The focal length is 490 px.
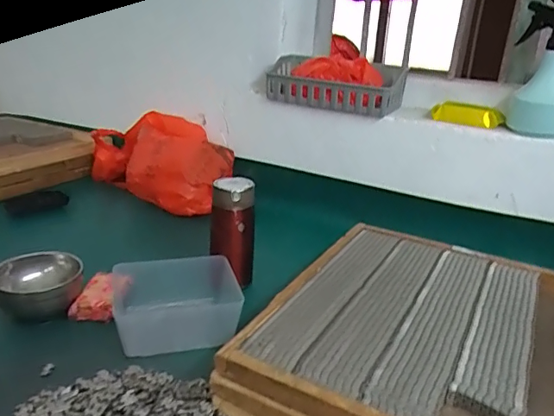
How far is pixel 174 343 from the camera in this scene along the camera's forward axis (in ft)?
1.964

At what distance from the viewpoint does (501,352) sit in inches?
19.81

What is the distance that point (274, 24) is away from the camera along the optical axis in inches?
40.51

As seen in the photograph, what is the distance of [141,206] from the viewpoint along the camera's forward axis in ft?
3.365

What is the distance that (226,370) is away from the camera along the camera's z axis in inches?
18.74

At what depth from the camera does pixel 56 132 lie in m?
1.360

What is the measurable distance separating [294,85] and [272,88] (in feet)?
0.276

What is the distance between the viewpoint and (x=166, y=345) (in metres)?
0.597

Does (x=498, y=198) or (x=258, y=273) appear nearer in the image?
(x=498, y=198)

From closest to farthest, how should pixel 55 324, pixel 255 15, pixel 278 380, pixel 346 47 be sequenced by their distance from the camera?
pixel 278 380 < pixel 55 324 < pixel 255 15 < pixel 346 47

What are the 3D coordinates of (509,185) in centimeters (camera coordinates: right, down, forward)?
(39.3, -3.9, 82.8)

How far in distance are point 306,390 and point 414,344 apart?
138 millimetres

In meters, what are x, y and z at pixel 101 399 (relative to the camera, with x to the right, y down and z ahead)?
(-0.178, 0.193, 0.495)

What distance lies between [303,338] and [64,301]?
0.327 m

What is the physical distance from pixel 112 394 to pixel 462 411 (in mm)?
342

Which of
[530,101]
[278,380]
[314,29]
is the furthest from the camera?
[314,29]

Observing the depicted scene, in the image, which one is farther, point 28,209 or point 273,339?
point 28,209

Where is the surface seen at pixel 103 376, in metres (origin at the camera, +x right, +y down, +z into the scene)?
(-0.188, 0.183, 0.532)

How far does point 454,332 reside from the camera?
1.739 ft

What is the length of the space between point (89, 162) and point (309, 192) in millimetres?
552

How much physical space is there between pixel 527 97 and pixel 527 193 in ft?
0.525

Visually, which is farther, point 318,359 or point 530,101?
point 530,101

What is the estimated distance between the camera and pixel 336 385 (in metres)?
0.448
